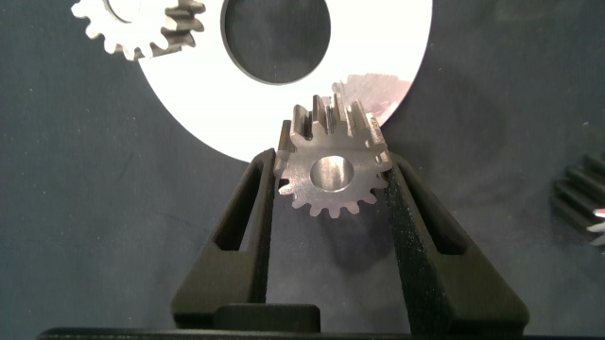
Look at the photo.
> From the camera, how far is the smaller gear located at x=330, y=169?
Approx. 11.6 cm
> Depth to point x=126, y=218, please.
Approx. 19.7 cm
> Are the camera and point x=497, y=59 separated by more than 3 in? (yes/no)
Yes
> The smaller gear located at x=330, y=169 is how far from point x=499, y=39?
Approx. 10.6 cm
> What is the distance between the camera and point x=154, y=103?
Approx. 16.3 cm
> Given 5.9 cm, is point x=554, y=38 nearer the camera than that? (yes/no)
No
